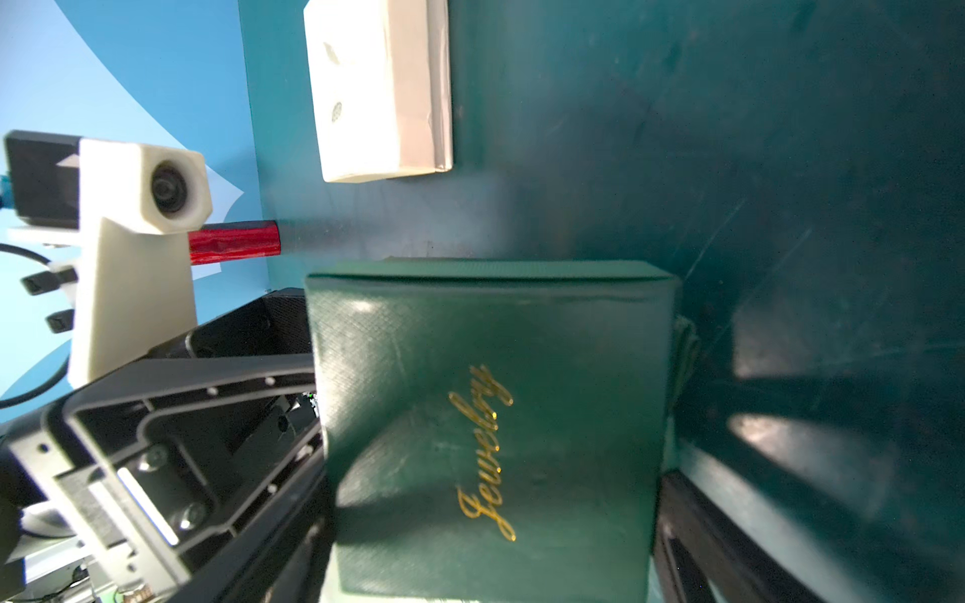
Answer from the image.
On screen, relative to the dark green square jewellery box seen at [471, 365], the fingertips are lower.
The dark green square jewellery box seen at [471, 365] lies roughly 43 millimetres from the fingertips.
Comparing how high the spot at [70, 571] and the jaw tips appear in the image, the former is lower.
